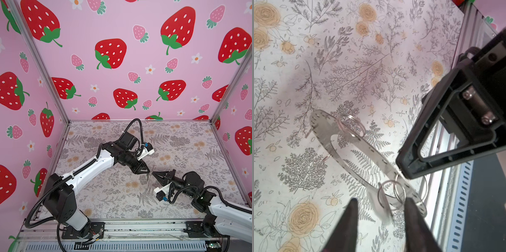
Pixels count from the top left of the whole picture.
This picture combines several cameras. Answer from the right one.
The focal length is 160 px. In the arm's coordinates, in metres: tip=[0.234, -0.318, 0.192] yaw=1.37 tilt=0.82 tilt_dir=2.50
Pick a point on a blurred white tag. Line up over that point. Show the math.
Blurred white tag: at (384, 210)
Where the gripper would land: (329, 177)
Offset right in the picture: about 0.093 m
Offset up in the picture: about -0.052 m
Picture right, in the arm's axes = (cos(yaw), sin(yaw)) = (cos(1.37), sin(1.37)) = (0.199, 0.980)
Picture up, in the arm's axes = (-sin(yaw), cos(yaw)) = (-0.980, 0.199)
Move = offset right * picture right + offset up * picture up = 0.093 * (0.199, 0.980) + (-0.052) * (-0.980, 0.199) = (0.069, 0.081) m
New position = tip + move = (0.234, -0.318) + (0.069, 0.081) = (0.303, -0.237) m
Length of the move = sqrt(0.069^2 + 0.081^2) = 0.106 m
Already lined up (within 0.02 m)? 0.106 >= 0.02, so no
